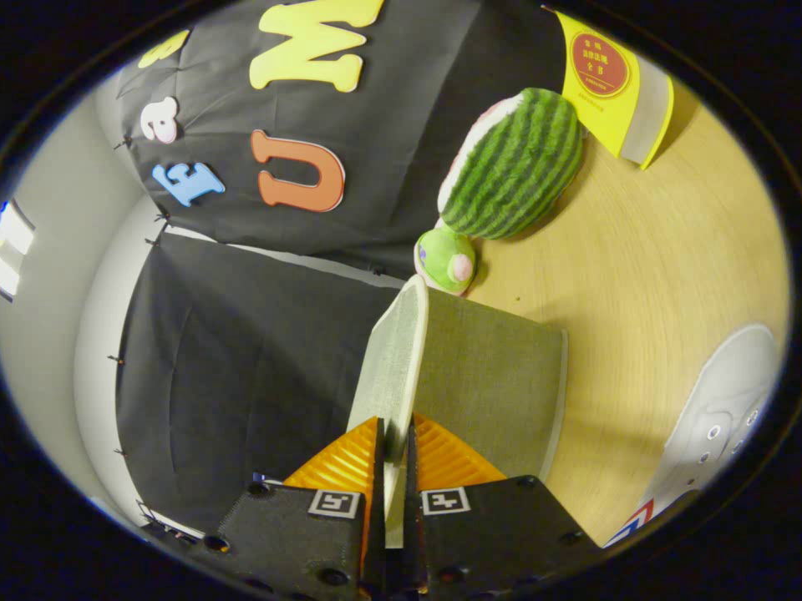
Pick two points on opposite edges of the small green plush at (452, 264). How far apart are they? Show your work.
Actual size ≈ 12.4 cm
Edges: (414, 246), (475, 275)
Size in the image = sqrt((475 - 414)^2 + (275 - 246)^2) = 68 px
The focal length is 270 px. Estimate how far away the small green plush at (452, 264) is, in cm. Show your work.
Depth = focal length * actual size / size in the image = 270 * 12.4 / 68 = 49.2 cm
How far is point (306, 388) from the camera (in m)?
0.964
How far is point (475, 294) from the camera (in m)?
0.496
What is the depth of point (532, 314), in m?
0.307
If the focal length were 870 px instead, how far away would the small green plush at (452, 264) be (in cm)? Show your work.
Depth = focal length * actual size / size in the image = 870 * 12.4 / 68 = 158.6 cm
